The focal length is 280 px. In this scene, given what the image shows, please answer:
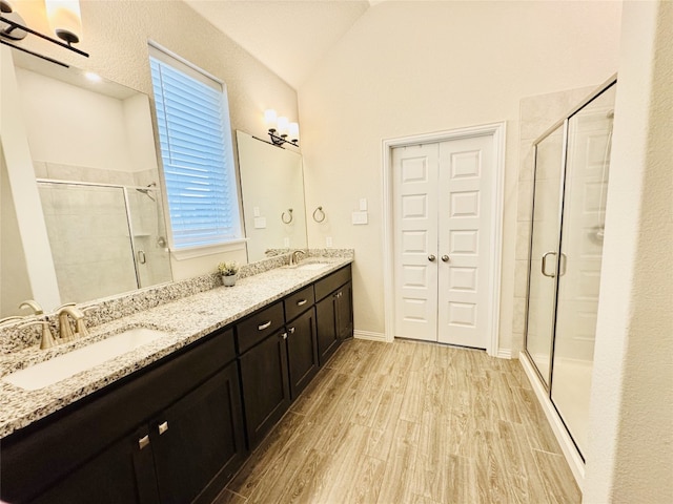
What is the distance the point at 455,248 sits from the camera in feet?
8.70

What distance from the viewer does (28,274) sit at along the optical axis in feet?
3.76

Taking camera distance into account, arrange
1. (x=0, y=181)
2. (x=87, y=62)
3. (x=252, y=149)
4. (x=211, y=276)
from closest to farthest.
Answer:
(x=0, y=181) → (x=87, y=62) → (x=211, y=276) → (x=252, y=149)

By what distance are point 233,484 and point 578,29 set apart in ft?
12.2

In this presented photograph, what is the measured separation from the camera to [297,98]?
2.97 m

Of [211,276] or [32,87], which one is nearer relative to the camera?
[32,87]

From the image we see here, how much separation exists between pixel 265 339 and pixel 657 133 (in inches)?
68.5

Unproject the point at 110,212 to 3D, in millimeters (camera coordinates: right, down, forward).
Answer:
(-1153, -202, 1415)

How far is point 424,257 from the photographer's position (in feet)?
9.16

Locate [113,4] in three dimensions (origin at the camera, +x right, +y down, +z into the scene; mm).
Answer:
(-1143, -1267, 1416)

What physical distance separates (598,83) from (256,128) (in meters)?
2.68

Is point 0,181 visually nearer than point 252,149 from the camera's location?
Yes

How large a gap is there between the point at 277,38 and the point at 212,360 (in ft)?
8.26

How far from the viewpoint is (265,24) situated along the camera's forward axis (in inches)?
85.1

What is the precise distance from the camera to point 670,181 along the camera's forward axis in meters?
0.72

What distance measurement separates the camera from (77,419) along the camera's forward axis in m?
0.79

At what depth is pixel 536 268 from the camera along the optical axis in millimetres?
2307

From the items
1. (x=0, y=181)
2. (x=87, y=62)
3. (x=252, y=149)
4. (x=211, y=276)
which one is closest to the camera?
(x=0, y=181)

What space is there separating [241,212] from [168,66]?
105 centimetres

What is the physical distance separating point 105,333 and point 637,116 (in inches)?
80.3

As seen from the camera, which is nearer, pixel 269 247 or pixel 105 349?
pixel 105 349

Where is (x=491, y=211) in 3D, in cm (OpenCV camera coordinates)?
(137, -36, 244)

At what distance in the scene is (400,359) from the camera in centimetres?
261
